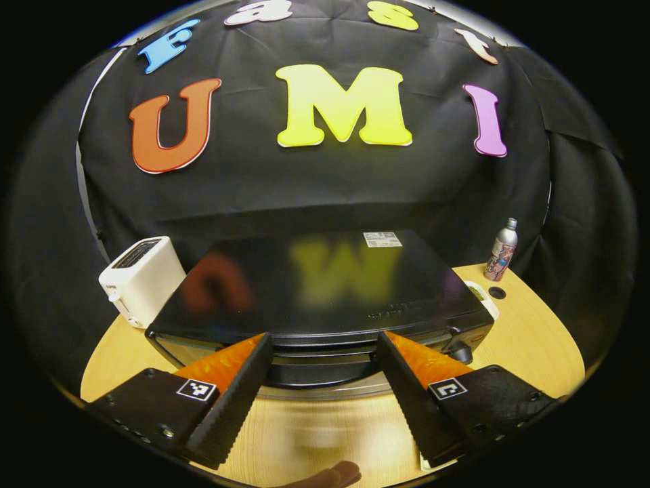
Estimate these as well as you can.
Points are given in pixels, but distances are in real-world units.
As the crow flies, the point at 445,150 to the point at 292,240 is 21in.
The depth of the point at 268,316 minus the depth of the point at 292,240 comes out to -5in.
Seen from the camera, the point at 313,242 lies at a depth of 12in.
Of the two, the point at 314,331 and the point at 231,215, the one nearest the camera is the point at 314,331.
